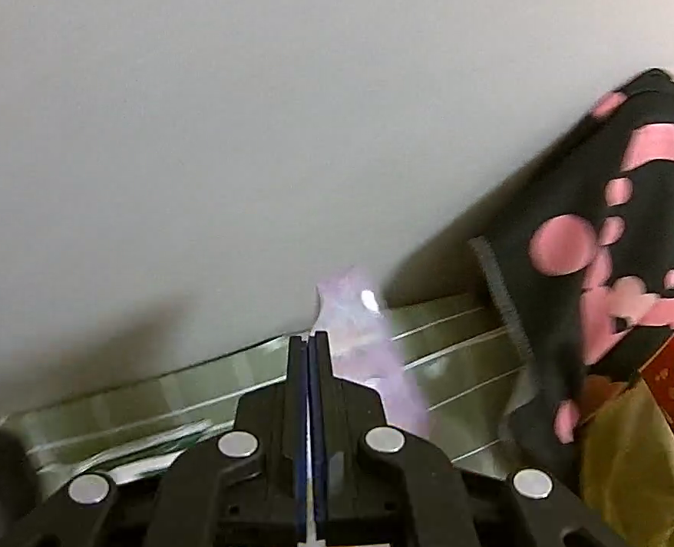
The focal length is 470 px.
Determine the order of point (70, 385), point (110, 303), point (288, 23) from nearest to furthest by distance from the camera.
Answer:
point (288, 23), point (110, 303), point (70, 385)

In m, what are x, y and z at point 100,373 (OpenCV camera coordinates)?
(-0.140, 0.062, 0.254)

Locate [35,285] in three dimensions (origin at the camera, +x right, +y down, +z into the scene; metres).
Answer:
(-0.137, 0.007, 0.185)

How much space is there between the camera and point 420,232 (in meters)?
0.319

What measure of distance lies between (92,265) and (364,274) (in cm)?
17.9

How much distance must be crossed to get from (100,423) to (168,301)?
103mm

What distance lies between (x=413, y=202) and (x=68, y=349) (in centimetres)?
22.2

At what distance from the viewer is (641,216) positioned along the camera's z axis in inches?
13.80

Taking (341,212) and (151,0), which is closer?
(151,0)

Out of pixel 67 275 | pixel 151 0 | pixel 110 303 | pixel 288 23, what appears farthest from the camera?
pixel 110 303

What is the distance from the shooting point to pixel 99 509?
61 mm

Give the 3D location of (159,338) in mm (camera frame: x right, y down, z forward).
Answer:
(-102, 39, 258)

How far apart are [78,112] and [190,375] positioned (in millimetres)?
188

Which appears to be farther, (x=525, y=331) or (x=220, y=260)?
(x=525, y=331)

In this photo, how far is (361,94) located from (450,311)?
22.2cm

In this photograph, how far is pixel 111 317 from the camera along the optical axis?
0.226 m

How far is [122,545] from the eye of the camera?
62 millimetres

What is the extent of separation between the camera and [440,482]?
71 mm

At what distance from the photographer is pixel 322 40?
0.179 metres

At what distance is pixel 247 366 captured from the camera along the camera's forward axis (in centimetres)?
30.1

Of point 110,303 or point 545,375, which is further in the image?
point 545,375

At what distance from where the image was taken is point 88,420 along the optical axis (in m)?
0.259

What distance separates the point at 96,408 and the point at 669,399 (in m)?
0.333
